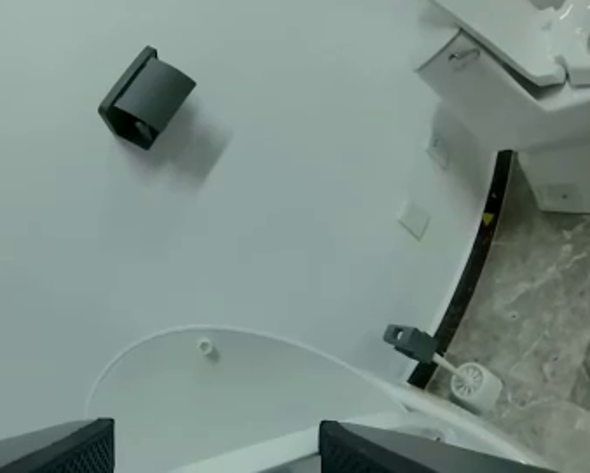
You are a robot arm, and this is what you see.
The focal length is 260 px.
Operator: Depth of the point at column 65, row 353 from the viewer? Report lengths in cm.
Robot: 37.7
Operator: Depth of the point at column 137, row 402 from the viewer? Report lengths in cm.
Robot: 20.6
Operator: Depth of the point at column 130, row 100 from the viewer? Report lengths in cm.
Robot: 39.9
